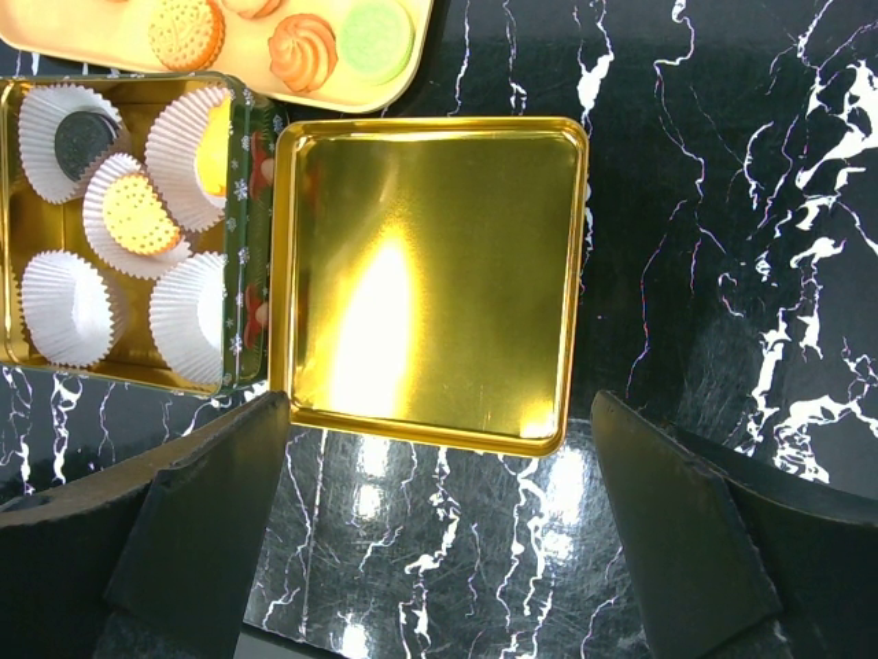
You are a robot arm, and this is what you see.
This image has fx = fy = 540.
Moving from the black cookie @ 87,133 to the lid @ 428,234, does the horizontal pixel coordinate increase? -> yes
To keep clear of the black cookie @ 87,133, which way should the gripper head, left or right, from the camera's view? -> right
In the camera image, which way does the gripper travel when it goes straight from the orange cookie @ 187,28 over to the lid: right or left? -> right
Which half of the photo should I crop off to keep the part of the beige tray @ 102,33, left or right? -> right
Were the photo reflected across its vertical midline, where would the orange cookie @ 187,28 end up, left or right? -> right
